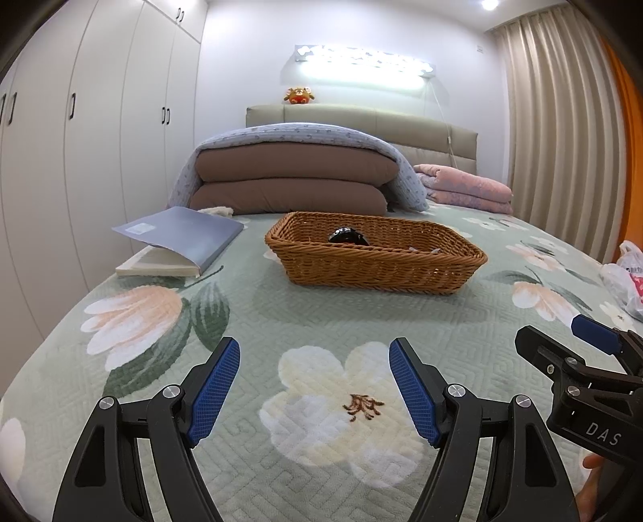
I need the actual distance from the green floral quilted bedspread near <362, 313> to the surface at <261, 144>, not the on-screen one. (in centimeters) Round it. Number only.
62
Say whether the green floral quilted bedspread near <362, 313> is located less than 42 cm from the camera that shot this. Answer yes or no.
yes
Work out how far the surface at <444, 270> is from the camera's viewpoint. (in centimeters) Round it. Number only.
28
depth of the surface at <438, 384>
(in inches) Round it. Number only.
3
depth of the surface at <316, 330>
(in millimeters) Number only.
239
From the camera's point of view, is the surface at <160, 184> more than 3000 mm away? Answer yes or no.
no
